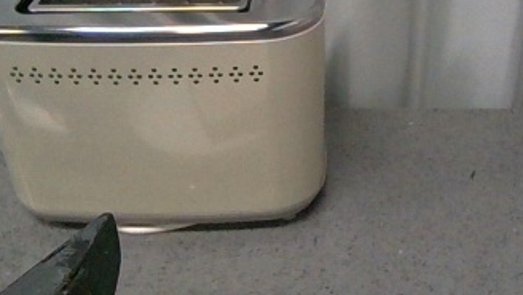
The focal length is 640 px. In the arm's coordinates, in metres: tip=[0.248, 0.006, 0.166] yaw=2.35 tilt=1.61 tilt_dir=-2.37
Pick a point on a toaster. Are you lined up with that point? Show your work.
Toaster: pixel (152, 77)
Going straight down, the gripper lands: below the picture
Gap right in the picture ≈ -0.119 m
Gap up in the picture ≈ 0.298 m
Picture right, in the arm's axes = (cos(yaw), sin(yaw)) = (cos(2.35), sin(2.35)) = (-0.703, 0.711)
Picture up, in the arm's axes = (-sin(yaw), cos(yaw)) = (-0.711, -0.703)
Move = gap right * picture right + gap up * picture up = -0.119 * (-0.703, 0.711) + 0.298 * (-0.711, -0.703) = (-0.128, -0.294) m
Target = tip + move = (0.248, 0.006) + (-0.128, -0.294) = (0.120, -0.288) m
Distance to move = sqrt((-0.128)^2 + (-0.294)^2) = 0.321 m
Lined up (within 0.02 m)? 0.321 >= 0.02, so no
